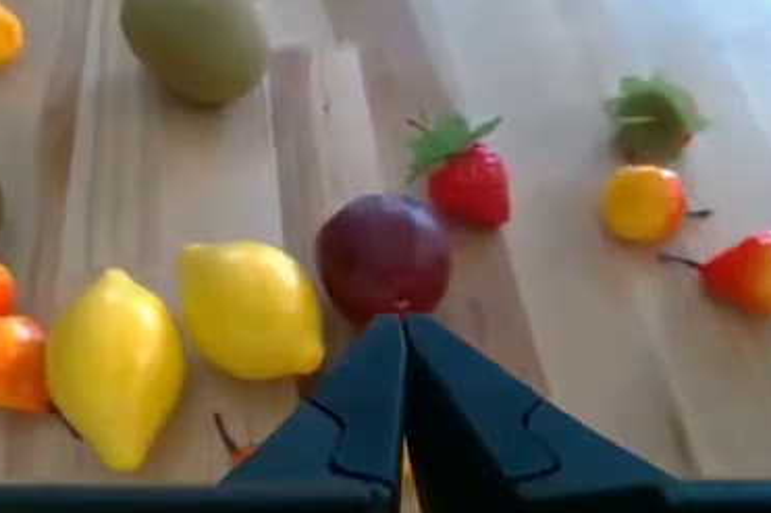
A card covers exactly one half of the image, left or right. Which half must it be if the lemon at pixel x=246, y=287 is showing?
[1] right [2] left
[1]

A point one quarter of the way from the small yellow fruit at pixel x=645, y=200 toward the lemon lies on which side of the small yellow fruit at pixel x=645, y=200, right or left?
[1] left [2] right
[1]

